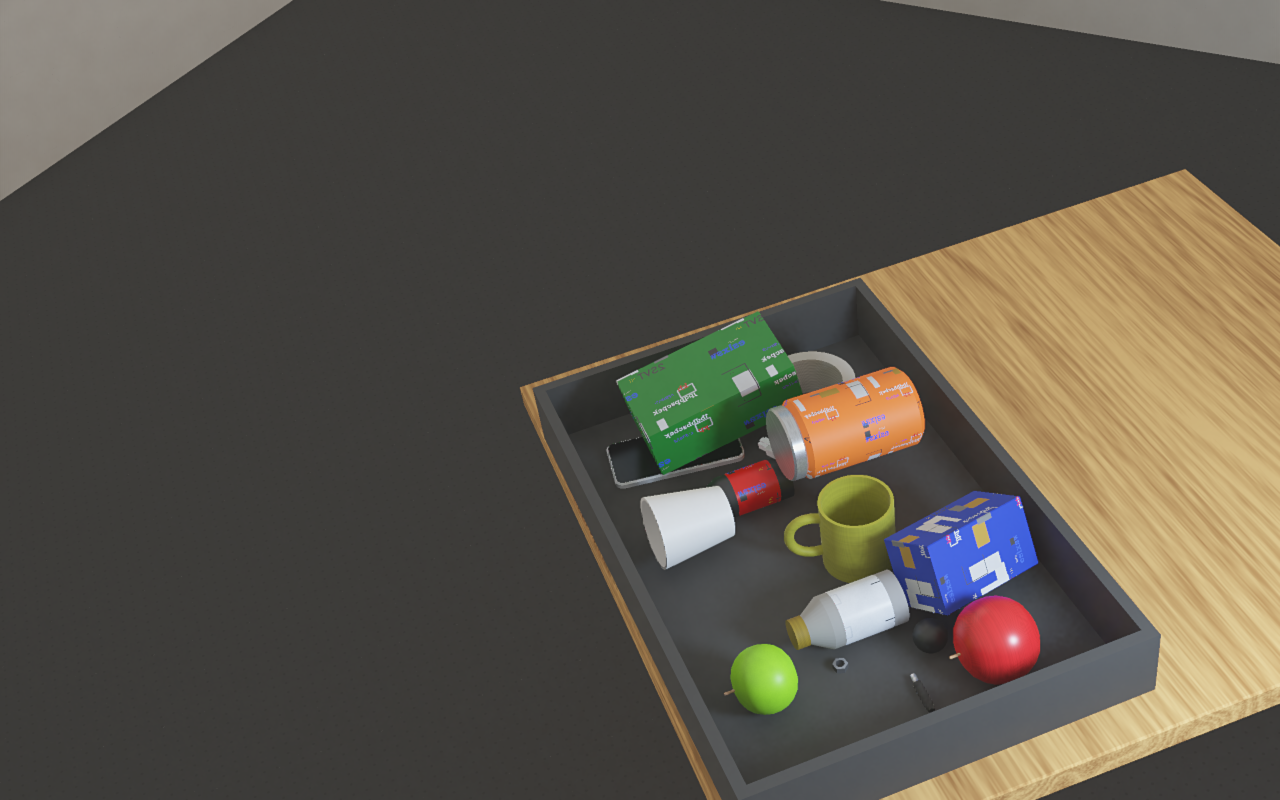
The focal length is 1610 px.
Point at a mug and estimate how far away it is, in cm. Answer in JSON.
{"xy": [845, 542], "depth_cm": 156.0}
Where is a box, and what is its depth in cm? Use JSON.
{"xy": [709, 392], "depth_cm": 169.1}
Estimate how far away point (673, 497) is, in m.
1.609
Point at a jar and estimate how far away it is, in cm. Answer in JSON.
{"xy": [845, 424], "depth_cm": 160.1}
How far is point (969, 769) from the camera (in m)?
1.416
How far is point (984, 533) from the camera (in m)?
1.508
